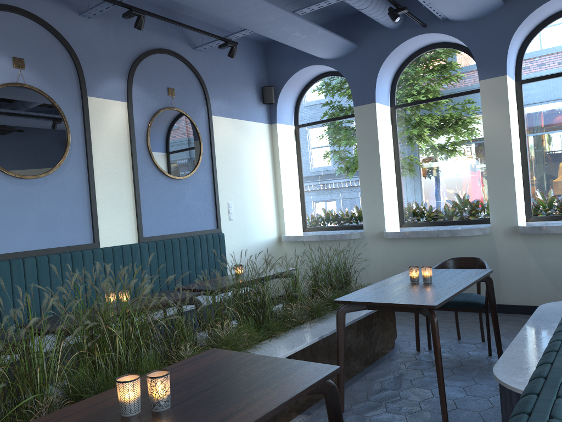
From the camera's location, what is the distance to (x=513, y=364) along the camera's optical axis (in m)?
2.65

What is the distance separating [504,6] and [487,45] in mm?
433

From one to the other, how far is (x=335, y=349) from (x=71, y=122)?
328 cm

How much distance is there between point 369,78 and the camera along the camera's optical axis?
640 centimetres

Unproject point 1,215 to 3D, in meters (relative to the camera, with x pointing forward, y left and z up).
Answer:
(4.16, 2.39, -0.04)

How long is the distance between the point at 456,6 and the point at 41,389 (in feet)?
16.8

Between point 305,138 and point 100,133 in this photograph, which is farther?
point 305,138

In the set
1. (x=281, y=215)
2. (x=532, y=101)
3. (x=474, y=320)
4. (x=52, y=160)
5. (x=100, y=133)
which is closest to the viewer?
(x=52, y=160)

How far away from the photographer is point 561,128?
5584 millimetres

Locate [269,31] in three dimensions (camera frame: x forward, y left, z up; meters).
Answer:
(5.43, 0.13, 2.01)

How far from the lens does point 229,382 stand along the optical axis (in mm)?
1853

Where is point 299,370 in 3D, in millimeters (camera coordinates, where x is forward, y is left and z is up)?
(1919, -73, -629)

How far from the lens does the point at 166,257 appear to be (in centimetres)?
549

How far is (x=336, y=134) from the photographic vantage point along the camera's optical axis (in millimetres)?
7299

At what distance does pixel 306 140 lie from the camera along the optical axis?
761cm

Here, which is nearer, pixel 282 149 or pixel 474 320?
pixel 474 320

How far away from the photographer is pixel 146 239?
534cm

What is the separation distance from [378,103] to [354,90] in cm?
37

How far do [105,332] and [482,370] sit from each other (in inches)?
113

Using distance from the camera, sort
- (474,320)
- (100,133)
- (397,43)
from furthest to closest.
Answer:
(397,43), (474,320), (100,133)

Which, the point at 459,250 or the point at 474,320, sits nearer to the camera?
the point at 474,320

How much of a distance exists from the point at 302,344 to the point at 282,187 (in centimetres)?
425

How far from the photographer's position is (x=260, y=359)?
6.90 feet
